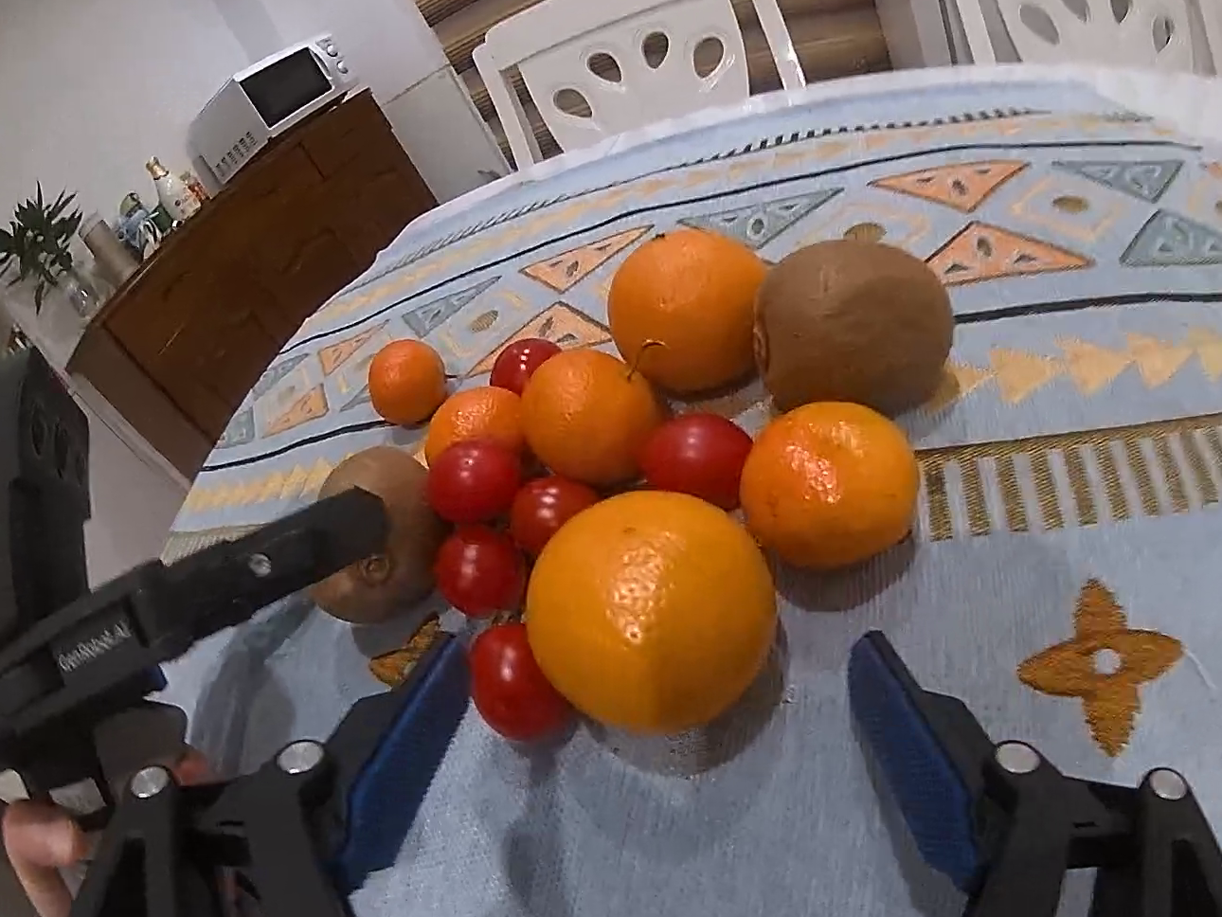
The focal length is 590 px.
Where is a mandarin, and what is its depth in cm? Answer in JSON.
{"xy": [828, 483], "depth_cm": 12.8}
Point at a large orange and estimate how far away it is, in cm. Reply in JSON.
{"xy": [653, 611], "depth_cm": 11.0}
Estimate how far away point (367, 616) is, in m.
0.176
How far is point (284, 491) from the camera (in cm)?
28.4
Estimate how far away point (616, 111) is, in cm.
59.1
